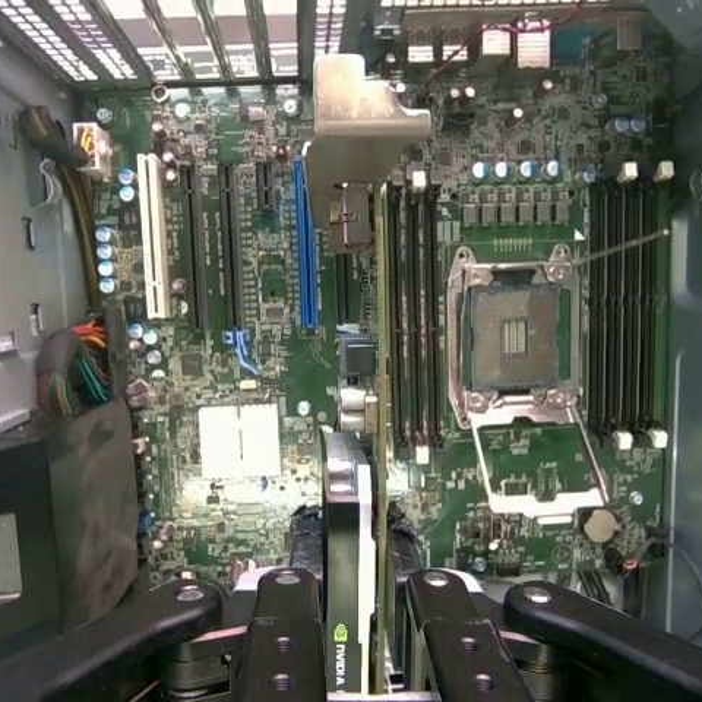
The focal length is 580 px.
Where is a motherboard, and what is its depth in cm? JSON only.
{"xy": [524, 218], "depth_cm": 31.6}
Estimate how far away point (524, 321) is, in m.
0.325
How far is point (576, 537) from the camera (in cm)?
34.2
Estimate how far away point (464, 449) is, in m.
0.333
